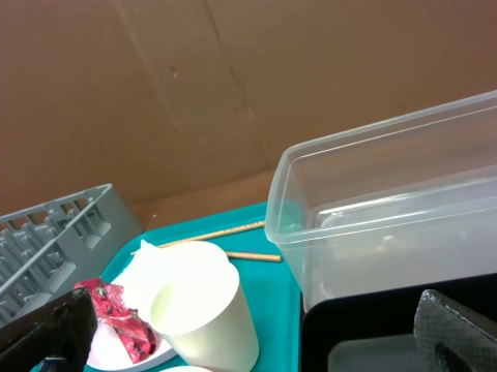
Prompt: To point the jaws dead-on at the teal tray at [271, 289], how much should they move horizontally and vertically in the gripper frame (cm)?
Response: 1.8 to the right; 17.9 down

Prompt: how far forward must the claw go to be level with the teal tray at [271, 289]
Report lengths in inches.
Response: 8.2

